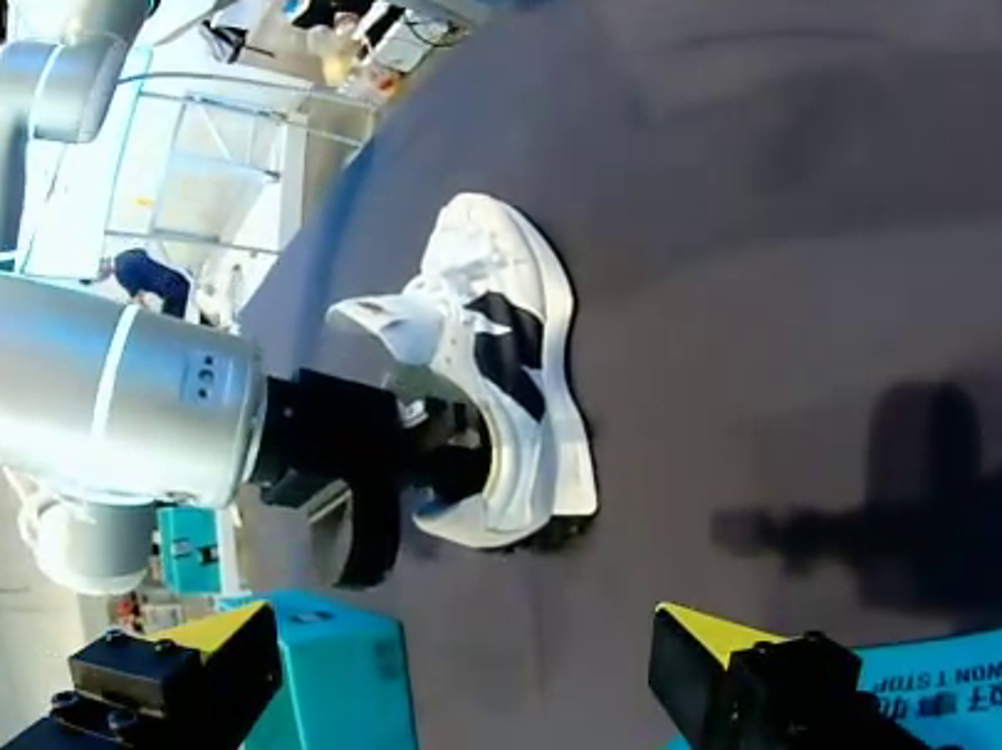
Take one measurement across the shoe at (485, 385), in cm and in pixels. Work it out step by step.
Actual size: about 22.0 cm
Opposite edges: (426, 245), (545, 525)
Size in pixels = sqrt((545 - 426)^2 + (525 - 245)^2) = 304 px
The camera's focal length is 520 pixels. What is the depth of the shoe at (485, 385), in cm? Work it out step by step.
Depth = focal length * actual size / size in pixels = 520 * 22.0 / 304 = 37.6 cm
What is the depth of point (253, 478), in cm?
26.6
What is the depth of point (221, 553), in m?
1.510
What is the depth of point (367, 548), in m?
0.265
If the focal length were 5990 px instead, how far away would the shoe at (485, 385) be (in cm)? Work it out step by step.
Depth = focal length * actual size / size in pixels = 5990 * 22.0 / 304 = 433.5 cm
